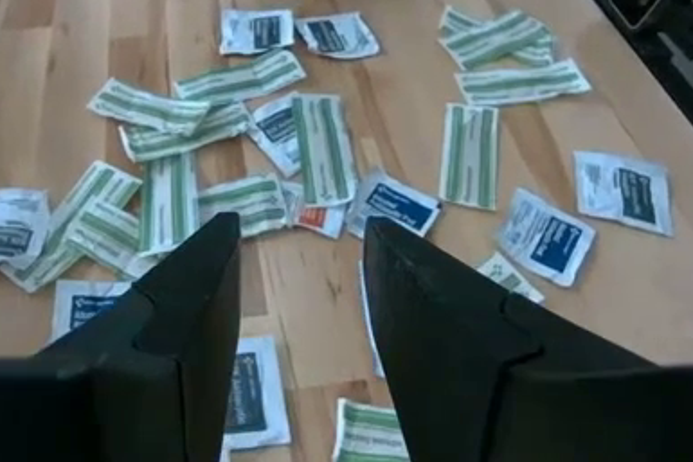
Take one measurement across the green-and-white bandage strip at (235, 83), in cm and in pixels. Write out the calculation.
Actual span: about 8.3 cm
Opposite edges: (189, 98), (299, 64)
Span in pixels = sqrt((299 - 189)^2 + (98 - 64)^2) = 115 px
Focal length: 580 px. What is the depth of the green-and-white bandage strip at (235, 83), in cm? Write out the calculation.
Distance = focal length * actual span / span in pixels = 580 * 8.3 / 115 = 41.9 cm
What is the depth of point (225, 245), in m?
0.090
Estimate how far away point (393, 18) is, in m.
0.464
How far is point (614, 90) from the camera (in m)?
0.419
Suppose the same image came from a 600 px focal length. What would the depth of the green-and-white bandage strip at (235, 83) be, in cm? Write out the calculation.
Distance = focal length * actual span / span in pixels = 600 * 8.3 / 115 = 43.3 cm
